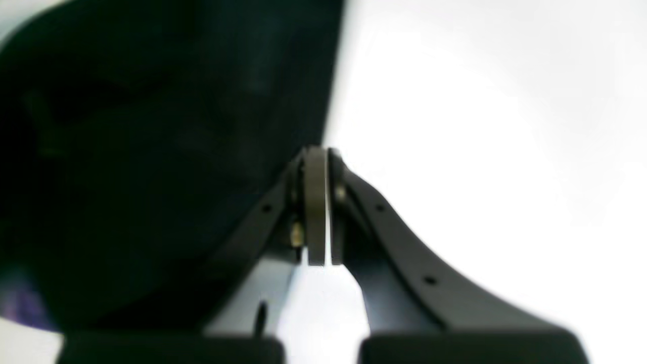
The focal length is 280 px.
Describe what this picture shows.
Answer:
A dark gripper reaches in from the bottom edge toward a blurry, very dark piece of what looks like fabric lying on a bright white surface.
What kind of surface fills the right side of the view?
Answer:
A plain, bright white surface
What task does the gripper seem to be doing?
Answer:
It seems to be handling or about to grasp a dark piece of cloth.
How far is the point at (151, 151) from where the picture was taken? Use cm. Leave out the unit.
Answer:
19.9
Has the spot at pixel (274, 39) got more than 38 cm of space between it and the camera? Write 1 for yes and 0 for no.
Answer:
0
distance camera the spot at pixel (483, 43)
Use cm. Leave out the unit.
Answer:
21.5
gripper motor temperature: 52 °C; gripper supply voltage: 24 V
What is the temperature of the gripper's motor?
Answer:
The gripper's motor is at 52 °C.
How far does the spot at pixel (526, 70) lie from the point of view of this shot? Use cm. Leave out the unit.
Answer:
21.3
